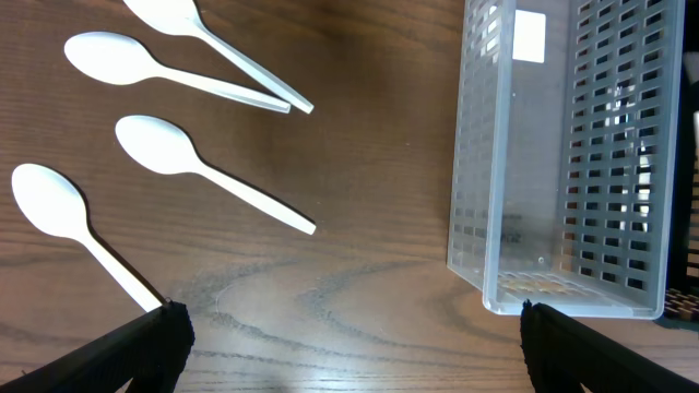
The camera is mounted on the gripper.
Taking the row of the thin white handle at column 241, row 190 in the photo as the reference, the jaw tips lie below it.
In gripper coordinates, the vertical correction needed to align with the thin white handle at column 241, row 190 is 45 millimeters down.
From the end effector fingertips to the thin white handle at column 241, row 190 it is 205 millimeters.
